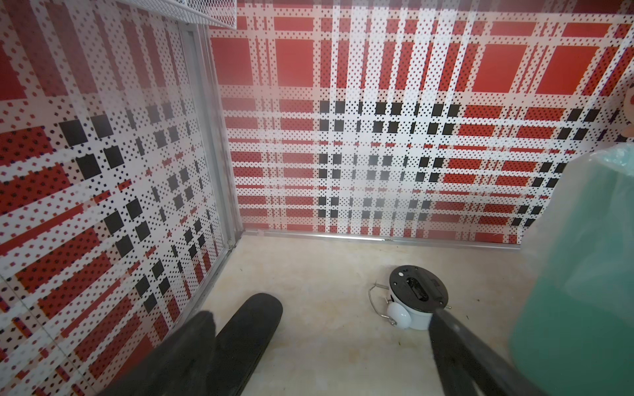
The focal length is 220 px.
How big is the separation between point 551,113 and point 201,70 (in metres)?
0.650

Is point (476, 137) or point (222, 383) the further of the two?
point (476, 137)

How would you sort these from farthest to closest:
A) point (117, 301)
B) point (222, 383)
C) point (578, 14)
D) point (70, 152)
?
1. point (578, 14)
2. point (117, 301)
3. point (222, 383)
4. point (70, 152)

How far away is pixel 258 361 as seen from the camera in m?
0.285

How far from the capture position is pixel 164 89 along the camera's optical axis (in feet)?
1.108

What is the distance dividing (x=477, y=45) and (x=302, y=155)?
0.362 m

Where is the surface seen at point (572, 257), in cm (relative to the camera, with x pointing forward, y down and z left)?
(21.9, 5.7, -24.9)

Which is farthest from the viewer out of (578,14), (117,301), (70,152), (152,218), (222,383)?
(578,14)

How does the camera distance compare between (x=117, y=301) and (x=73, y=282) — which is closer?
(x=73, y=282)

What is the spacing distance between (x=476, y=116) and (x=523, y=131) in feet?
0.340

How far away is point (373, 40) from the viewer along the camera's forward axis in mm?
384

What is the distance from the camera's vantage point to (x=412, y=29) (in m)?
0.375

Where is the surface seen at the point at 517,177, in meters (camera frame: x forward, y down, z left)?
(0.490, -0.038, -0.434)

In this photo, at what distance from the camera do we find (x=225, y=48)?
15.67 inches

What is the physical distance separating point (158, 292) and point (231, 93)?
34.9cm

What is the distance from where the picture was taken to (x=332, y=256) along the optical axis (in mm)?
470

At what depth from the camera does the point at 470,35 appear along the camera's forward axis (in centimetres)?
37.5

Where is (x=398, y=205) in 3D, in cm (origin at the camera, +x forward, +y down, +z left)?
(54.0, 2.2, -18.9)

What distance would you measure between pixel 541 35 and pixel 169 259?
708 millimetres

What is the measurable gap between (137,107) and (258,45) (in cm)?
21.6

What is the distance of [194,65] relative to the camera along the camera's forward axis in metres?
0.383

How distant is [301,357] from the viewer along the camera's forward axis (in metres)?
0.303
